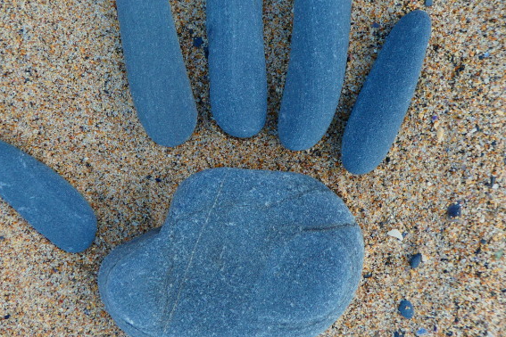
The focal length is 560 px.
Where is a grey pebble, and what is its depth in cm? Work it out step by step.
Location: (237, 266)
Opposite edges: (105, 303), (360, 232)
Apparent span = sqrt((360 - 105)^2 + (303 - 232)^2) = 265 px
True span: about 10.1 cm
Depth = focal length * true span / apparent span = 560 * 10.1 / 265 = 21.3 cm
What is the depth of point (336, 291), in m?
0.208
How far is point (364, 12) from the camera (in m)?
0.227
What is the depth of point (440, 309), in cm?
23.1
